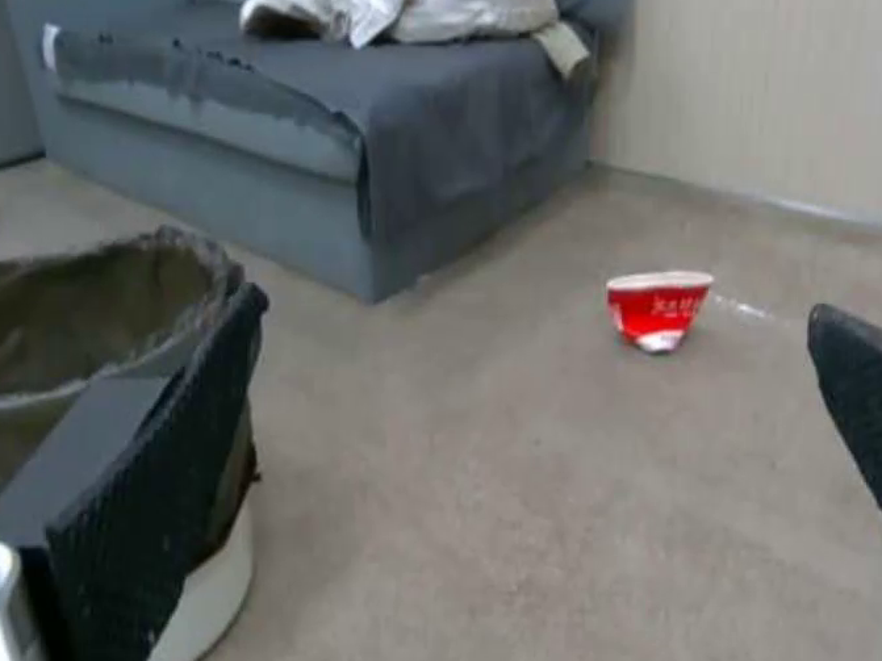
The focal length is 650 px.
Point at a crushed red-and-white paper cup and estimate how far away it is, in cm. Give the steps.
Pixel: (656, 306)
Edge pixels: (610, 312), (697, 312)
Span in the image = 697 - 610 = 87 px
Physical span ≈ 13.0 cm
Distance = focal length * physical span / span in the image = 650 * 13.0 / 87 = 97.1 cm
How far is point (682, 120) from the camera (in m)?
1.471
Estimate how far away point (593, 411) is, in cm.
87.2
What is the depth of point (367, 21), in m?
1.236
